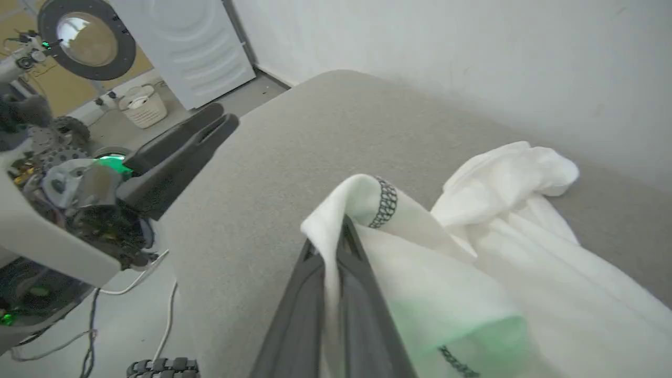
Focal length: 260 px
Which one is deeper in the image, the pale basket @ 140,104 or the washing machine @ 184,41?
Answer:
The pale basket.
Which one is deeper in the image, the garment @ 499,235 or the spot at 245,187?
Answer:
The spot at 245,187.
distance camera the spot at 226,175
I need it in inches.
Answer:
16.3 inches.
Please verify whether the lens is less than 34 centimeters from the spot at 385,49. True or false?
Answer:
False.
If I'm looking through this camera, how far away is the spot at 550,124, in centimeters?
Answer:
42.9 centimeters.
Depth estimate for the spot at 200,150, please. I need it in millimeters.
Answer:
163 millimeters.
